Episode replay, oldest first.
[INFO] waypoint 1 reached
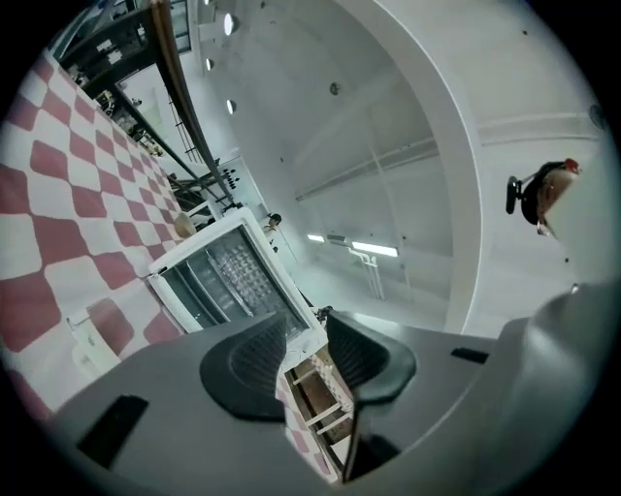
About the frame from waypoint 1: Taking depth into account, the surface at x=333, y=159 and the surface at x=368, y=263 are 2.65 meters apart.
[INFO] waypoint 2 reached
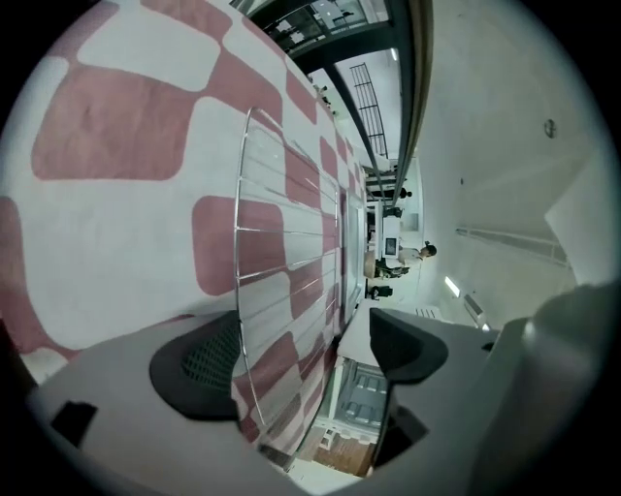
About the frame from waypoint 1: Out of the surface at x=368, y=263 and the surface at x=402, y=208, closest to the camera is the surface at x=402, y=208.
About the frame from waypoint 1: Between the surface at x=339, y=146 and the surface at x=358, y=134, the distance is 0.61 meters.
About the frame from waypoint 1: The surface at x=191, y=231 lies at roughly 0.52 meters from the camera.
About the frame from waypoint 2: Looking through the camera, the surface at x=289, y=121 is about 0.14 meters away.
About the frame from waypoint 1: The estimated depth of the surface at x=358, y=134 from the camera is 2.38 meters.
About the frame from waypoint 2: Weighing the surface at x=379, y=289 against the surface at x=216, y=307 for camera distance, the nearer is the surface at x=216, y=307.
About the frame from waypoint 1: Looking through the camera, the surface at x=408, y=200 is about 2.25 meters away.
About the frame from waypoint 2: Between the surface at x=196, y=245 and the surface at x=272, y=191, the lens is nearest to the surface at x=196, y=245.
